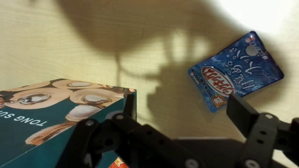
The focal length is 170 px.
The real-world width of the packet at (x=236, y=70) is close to 3.2 in.
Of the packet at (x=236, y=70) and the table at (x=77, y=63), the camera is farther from the table.
